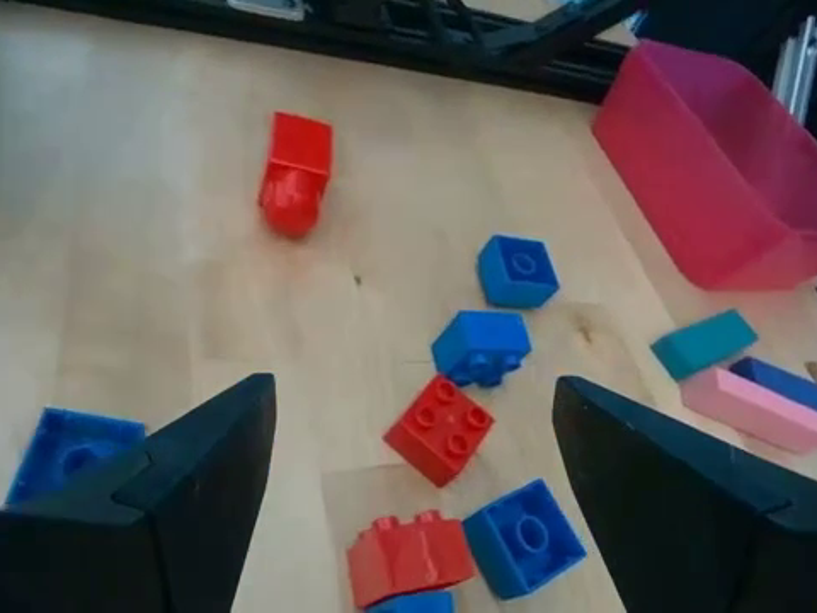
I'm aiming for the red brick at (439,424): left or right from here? Right.
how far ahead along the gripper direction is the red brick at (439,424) 3.7 in.
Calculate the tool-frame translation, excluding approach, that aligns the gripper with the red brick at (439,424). 0.7 in to the right, 2.4 in down.
